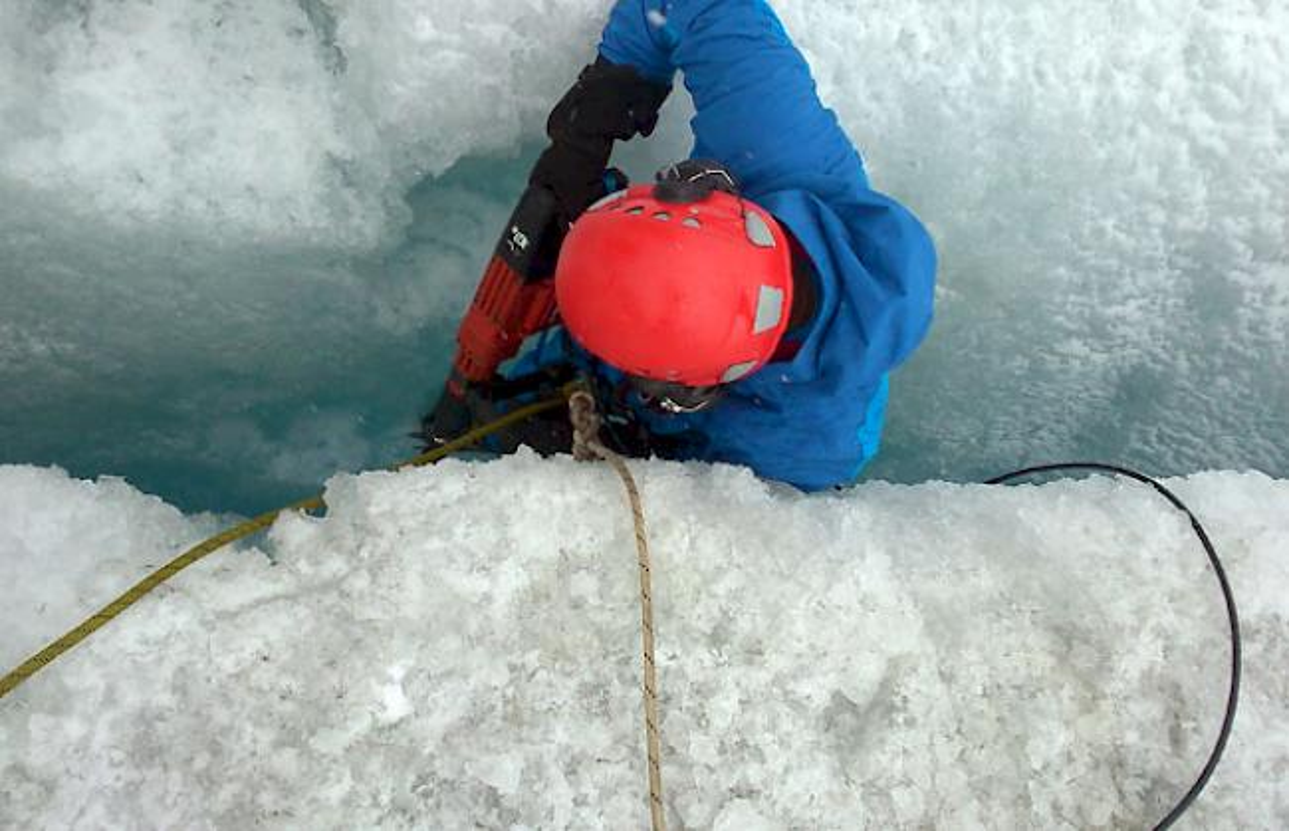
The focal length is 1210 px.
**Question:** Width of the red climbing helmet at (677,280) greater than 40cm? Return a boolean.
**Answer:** false

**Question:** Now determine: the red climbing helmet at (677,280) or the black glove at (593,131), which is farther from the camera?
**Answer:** The black glove is deeper.

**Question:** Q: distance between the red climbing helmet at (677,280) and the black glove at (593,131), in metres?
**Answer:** About 0.497m.

